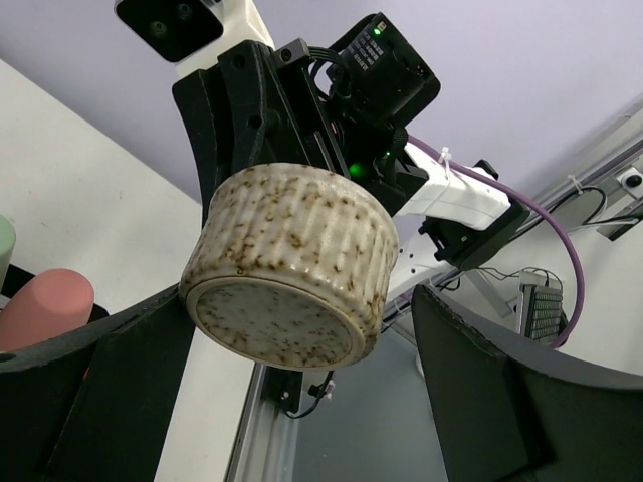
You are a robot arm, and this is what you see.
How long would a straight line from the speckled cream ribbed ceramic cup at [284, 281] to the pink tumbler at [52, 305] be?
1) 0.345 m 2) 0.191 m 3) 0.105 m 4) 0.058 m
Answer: 1
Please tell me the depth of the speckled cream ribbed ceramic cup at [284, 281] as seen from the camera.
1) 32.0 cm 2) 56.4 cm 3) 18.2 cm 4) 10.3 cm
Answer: 4
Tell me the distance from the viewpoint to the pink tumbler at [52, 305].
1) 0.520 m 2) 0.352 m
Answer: 2
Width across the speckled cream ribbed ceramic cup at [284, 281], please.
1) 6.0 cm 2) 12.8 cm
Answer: 1
